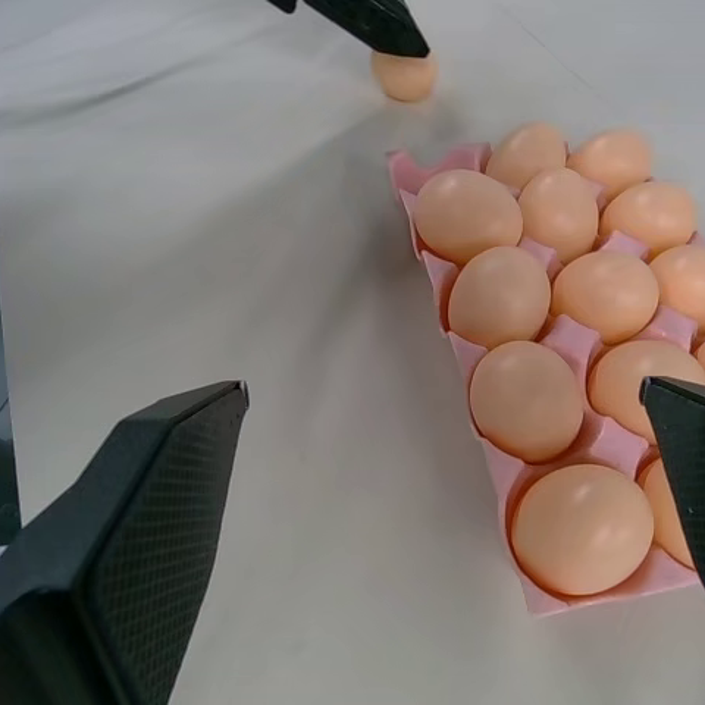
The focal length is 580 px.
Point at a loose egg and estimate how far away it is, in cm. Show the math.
Location: (403, 75)
Opposite edges: (374, 76), (436, 78)
Apparent size = √((436 - 374)² + (78 - 76)²) = 62 px
True size ≈ 4.0 cm
Distance from the camera = focal length · true size / apparent size = 580 · 4.0 / 62 = 37.4 cm
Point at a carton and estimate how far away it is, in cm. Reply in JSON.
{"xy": [530, 588], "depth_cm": 17.5}
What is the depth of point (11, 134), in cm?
33.1
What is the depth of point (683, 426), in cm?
8.8
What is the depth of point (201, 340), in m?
0.253
